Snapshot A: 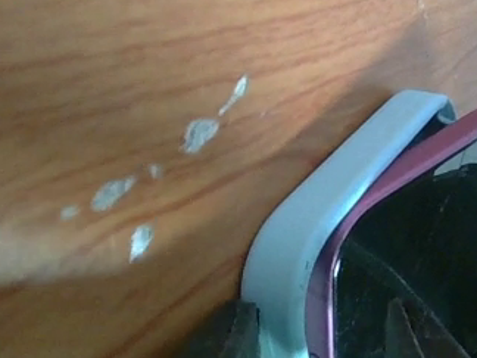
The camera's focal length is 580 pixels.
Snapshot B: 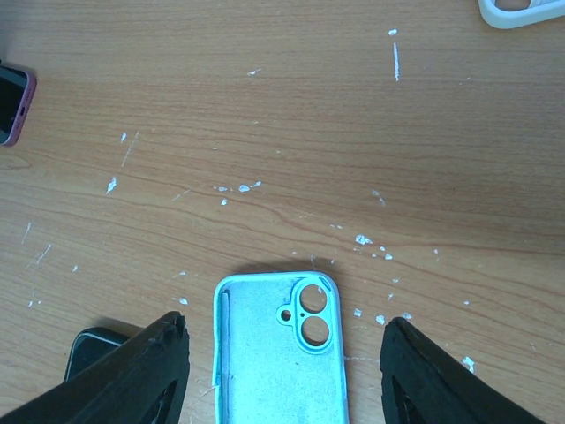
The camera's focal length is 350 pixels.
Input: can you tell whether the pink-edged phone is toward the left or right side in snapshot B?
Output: left
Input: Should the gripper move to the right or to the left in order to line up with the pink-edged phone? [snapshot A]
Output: right
